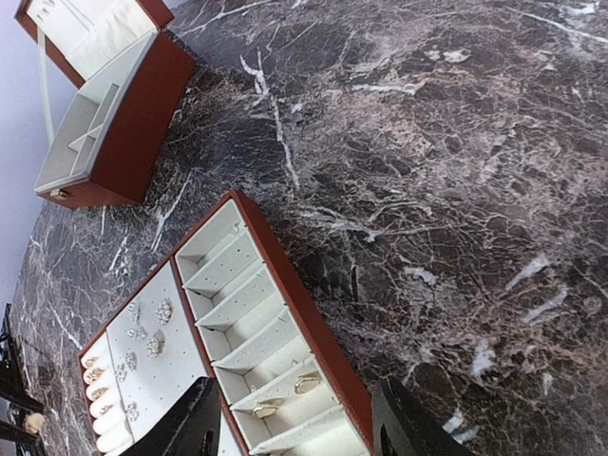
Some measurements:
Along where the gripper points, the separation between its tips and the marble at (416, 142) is 3.9 inches.
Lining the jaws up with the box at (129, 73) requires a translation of 6.2 inches to the left and 4.3 inches up.
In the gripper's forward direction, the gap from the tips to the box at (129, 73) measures 9.1 inches.
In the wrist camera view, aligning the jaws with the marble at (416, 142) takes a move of 2.4 inches to the right and 2.4 inches up.
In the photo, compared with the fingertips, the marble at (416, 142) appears higher.
